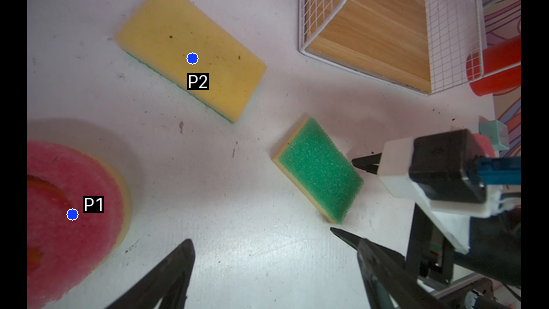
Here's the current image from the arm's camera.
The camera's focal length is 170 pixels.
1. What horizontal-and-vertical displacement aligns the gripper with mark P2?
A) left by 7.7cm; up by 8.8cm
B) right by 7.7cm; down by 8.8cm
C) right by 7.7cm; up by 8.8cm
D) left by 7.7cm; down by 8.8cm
A
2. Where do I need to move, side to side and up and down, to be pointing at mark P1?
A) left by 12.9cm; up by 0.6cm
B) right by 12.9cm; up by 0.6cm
A
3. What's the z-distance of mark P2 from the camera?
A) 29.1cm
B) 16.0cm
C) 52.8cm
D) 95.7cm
B
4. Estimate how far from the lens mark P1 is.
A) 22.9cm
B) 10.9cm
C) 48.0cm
B
